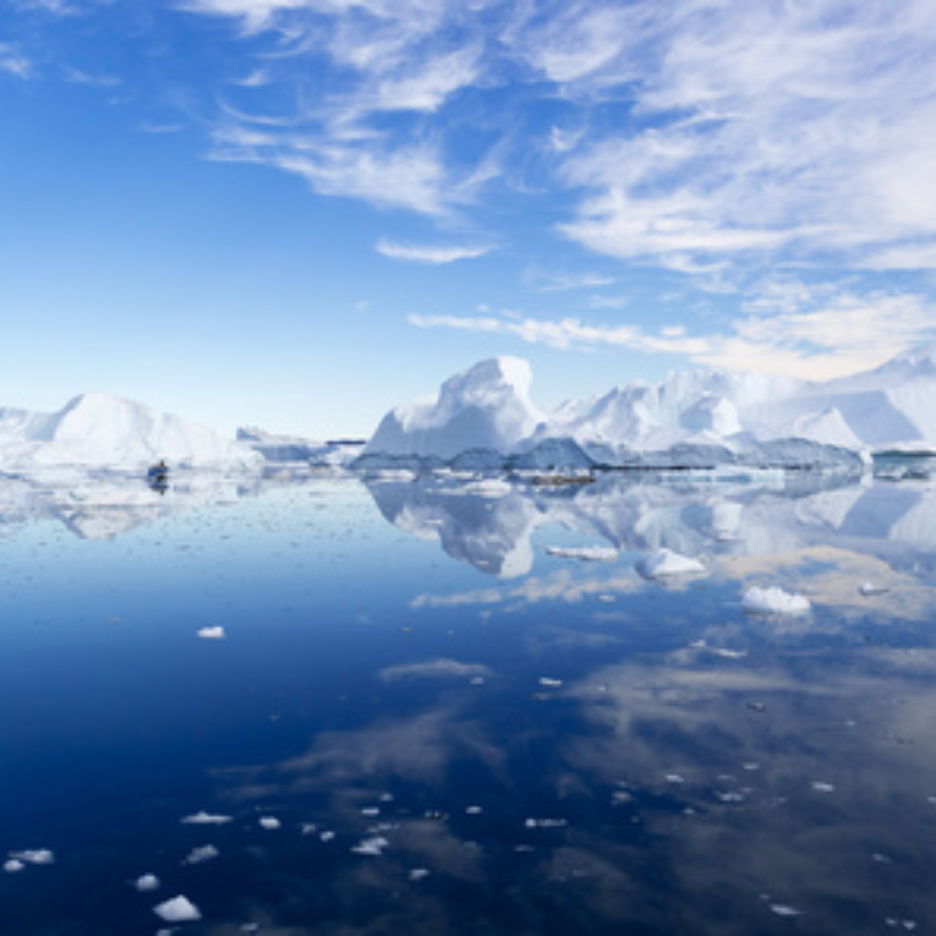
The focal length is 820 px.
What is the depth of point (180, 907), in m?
4.008
